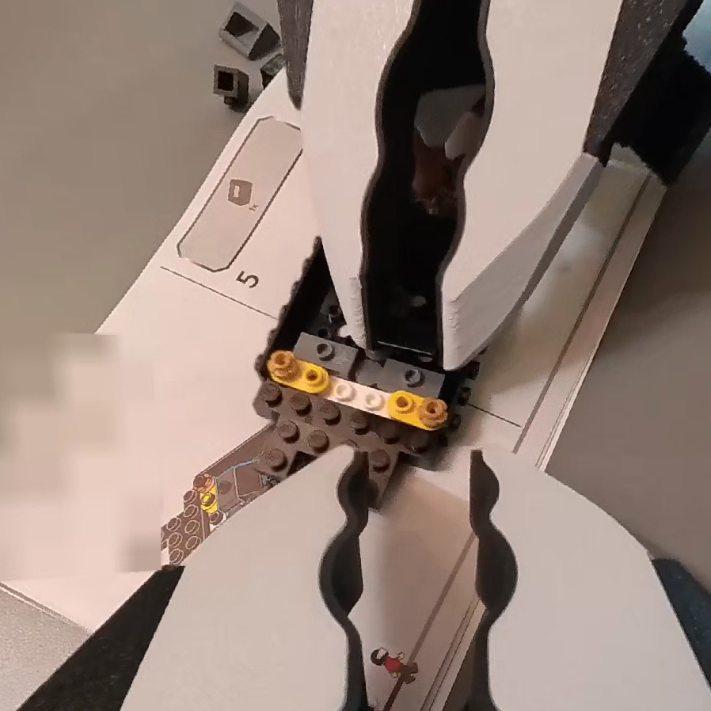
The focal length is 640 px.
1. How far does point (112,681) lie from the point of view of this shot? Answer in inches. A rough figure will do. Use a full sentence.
The depth of point (112,681) is 3 inches.
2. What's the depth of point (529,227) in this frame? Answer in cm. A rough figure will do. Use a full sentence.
The z-distance from the camera to point (529,227) is 14 centimetres.
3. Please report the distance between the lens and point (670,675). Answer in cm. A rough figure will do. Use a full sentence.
The z-distance from the camera to point (670,675) is 7 centimetres.
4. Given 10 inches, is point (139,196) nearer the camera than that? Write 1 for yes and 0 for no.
1
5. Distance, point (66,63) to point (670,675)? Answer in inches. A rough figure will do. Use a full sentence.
A string stretched from point (66,63) to point (670,675) would measure 11 inches.
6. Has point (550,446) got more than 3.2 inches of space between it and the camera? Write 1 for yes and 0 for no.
1
